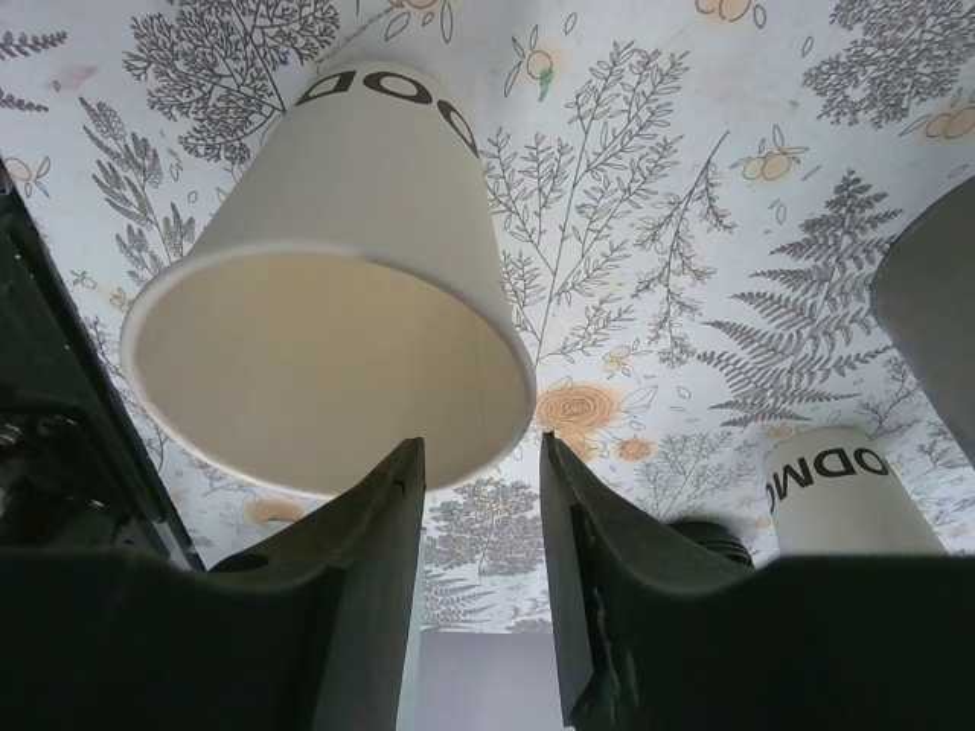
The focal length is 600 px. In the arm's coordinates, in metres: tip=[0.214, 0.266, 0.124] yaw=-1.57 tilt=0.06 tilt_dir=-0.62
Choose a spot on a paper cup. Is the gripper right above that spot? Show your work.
Paper cup: pixel (329, 326)
Spot straight below the gripper: (482, 435)
Error right in the image ≈ -0.046 m
Error up in the image ≈ -0.002 m
Image right, in the arm's axes = (cos(yaw), sin(yaw)) = (cos(-1.57), sin(-1.57)) = (0.001, -1.000)
Image up, in the arm's axes = (-sin(yaw), cos(yaw)) = (1.000, 0.001)
Move = error right × image right + error up × image up = -0.046 × (0.001, -1.000) + (-0.002) × (1.000, 0.001) = (-0.002, 0.046) m
Target = tip + move = (0.214, 0.266) + (-0.002, 0.046) = (0.212, 0.312) m
Distance to move = √((-0.002)² + 0.046²) = 0.046 m
Lined up (within 0.02 m)? 0.046 ≥ 0.02, so no
